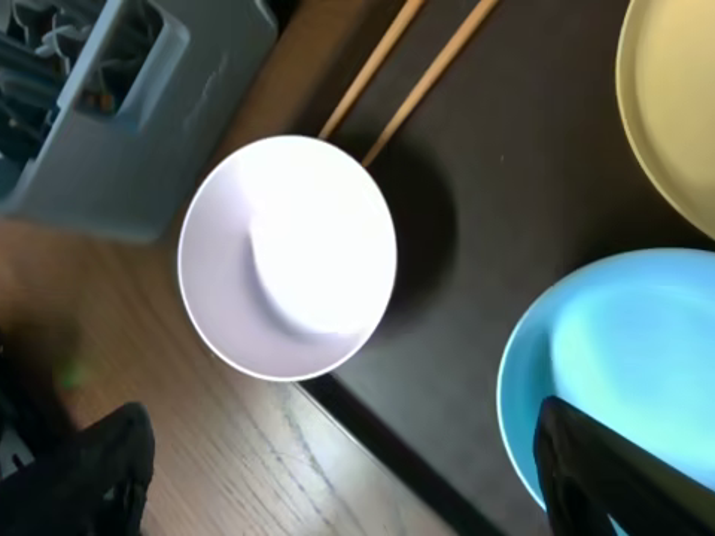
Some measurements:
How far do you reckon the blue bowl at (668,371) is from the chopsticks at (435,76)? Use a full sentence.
Measured in 3D, the distance from the blue bowl at (668,371) to the chopsticks at (435,76) is 18.2 centimetres.
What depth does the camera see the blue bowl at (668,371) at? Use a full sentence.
The camera depth at the blue bowl at (668,371) is 22.1 centimetres.
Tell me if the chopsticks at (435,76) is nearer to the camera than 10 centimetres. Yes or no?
No.
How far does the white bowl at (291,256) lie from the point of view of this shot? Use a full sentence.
The distance between the camera and the white bowl at (291,256) comes out to 28.2 centimetres.
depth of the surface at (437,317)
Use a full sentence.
Looking through the camera, the surface at (437,317) is about 25.8 centimetres away.
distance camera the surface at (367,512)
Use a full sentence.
From where the picture was taken, the surface at (367,512) is about 26.9 centimetres away.
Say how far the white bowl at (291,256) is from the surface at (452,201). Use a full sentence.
The real-world distance between the white bowl at (291,256) and the surface at (452,201) is approximately 9.6 centimetres.
